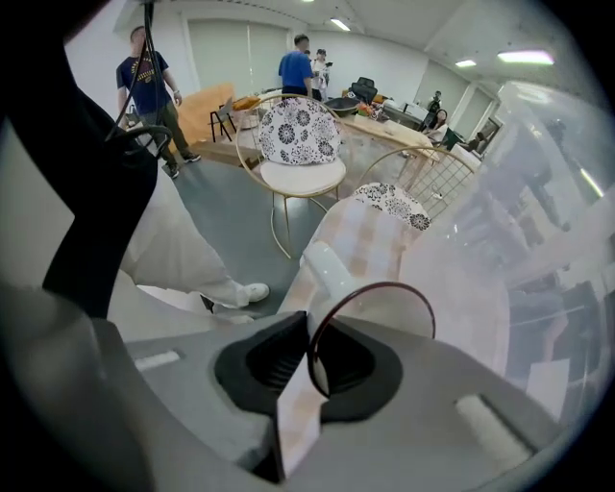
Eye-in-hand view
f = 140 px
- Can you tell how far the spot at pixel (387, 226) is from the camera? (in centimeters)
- 28.3 cm.
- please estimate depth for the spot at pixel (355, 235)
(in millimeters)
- 265 mm.
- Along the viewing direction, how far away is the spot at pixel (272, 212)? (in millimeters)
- 1110 mm.
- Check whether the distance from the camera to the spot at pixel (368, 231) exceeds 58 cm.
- No.
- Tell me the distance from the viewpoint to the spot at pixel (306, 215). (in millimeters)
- 1114 mm.
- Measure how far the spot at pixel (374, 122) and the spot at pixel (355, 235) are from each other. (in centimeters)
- 162.5 cm.
